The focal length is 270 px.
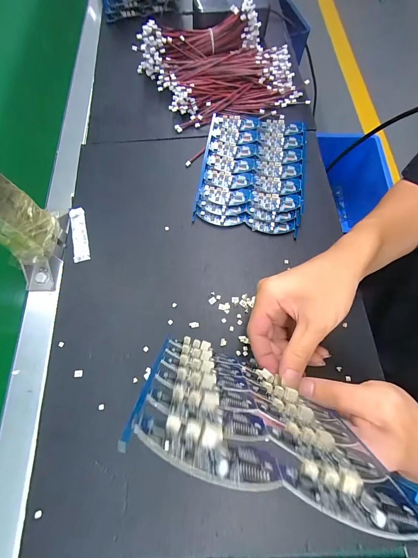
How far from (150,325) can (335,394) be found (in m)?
0.198

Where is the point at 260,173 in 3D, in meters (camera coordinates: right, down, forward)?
(0.070, -0.145, 0.360)

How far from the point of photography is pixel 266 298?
9.20 inches

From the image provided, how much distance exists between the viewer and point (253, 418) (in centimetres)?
15.7

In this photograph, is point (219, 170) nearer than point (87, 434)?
No

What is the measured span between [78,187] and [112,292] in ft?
0.550

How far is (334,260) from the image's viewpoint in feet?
0.768

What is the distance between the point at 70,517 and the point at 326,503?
26.3 centimetres

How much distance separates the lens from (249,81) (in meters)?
0.409

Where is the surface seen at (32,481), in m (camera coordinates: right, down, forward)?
(-0.171, 0.194, 0.277)

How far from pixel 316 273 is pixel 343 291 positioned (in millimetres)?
26

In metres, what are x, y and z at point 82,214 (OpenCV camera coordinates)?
(-0.172, -0.088, 0.360)

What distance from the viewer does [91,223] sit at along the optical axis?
35.6cm

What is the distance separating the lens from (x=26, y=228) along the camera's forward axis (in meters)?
0.275

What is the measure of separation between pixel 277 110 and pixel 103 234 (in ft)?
1.059

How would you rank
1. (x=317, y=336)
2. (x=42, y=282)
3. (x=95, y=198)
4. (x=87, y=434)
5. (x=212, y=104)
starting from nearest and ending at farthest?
(x=317, y=336) < (x=87, y=434) < (x=42, y=282) < (x=95, y=198) < (x=212, y=104)

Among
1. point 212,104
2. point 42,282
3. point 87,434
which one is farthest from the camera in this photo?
point 212,104

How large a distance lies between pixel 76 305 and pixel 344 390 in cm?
28.7

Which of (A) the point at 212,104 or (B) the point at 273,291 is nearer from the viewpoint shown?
(B) the point at 273,291

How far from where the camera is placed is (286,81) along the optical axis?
0.415m

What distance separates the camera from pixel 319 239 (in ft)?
1.141

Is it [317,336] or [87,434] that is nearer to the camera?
[317,336]

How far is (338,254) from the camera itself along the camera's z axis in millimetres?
238
